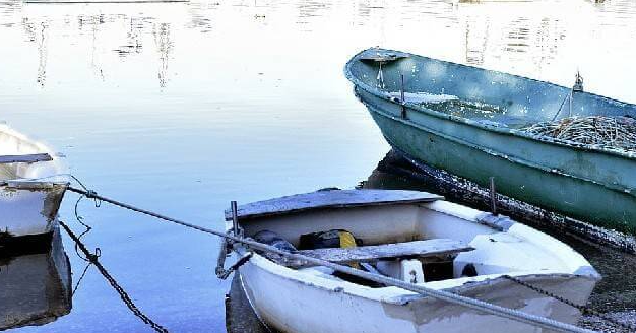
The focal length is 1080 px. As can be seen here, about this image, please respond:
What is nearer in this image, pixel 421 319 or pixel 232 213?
pixel 421 319

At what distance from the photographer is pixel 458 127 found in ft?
37.4

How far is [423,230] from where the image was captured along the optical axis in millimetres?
8386

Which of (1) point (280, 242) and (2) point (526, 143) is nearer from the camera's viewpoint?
(1) point (280, 242)

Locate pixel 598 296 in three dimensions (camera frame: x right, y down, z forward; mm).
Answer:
(2183, 1011, 8462)

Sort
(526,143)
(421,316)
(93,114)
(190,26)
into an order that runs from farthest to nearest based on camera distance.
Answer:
(190,26) → (93,114) → (526,143) → (421,316)

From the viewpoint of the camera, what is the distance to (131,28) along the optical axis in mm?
37964

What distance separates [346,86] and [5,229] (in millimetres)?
12568

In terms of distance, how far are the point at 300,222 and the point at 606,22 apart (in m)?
37.3

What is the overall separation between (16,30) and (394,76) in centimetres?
2293

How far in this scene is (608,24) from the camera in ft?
137

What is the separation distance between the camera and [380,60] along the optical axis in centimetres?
1551

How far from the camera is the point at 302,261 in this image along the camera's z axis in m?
6.77

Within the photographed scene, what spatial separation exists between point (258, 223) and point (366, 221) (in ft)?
2.85

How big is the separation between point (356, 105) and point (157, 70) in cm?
654

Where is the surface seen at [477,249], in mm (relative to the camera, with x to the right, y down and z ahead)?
(1088, 565, 7427)

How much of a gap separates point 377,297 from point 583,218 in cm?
459

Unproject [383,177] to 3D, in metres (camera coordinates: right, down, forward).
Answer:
(0.81, 0.13, 13.39)

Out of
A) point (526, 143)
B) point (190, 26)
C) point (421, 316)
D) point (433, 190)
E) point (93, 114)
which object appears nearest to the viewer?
point (421, 316)

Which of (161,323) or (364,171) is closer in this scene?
(161,323)

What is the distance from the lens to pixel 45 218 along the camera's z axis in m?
9.67

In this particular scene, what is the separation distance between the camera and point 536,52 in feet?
99.4

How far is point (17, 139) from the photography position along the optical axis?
11186mm
